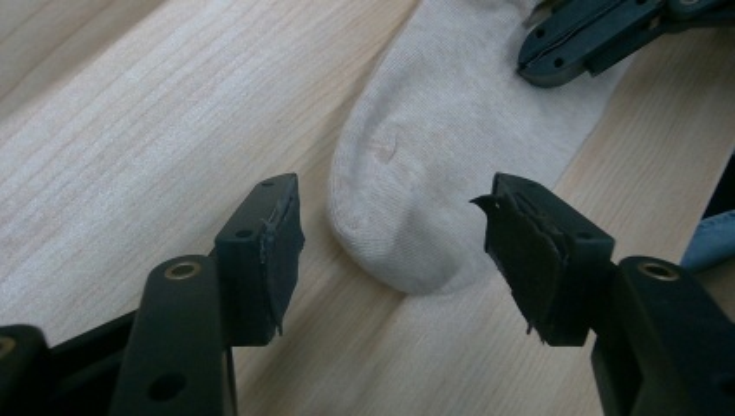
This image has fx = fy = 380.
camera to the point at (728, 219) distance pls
The point at (728, 219) sits about 253mm away.

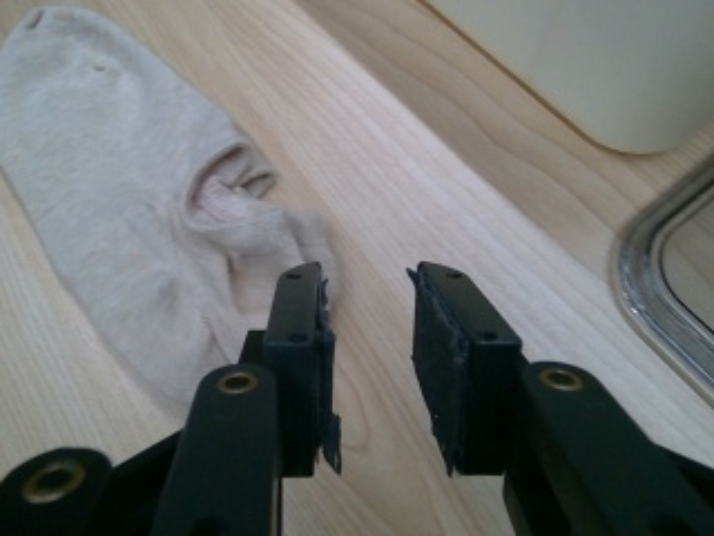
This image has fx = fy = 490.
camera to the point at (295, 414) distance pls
The point at (295, 414) sits about 75mm away.

